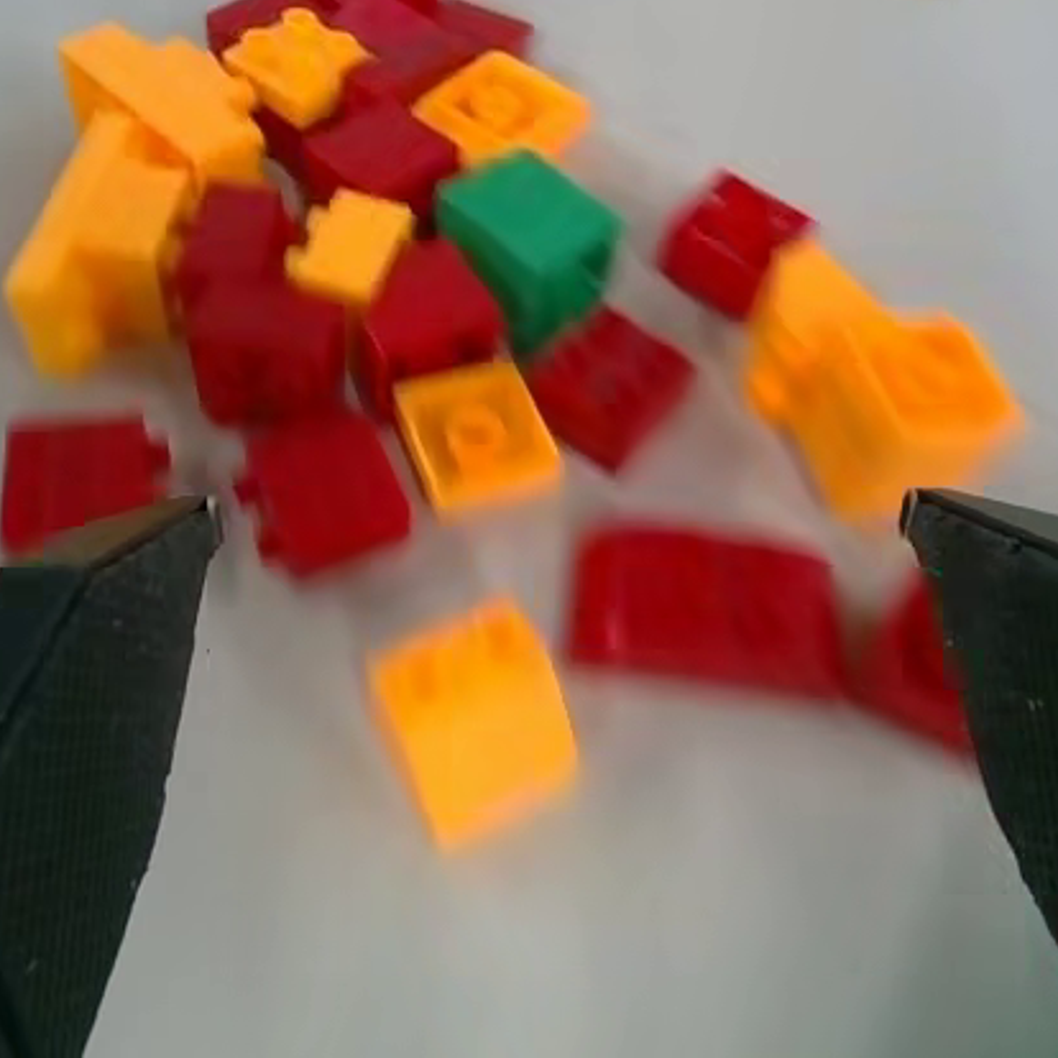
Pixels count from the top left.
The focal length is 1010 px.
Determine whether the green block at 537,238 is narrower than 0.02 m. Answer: No
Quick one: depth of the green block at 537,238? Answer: Around 0.228 m.
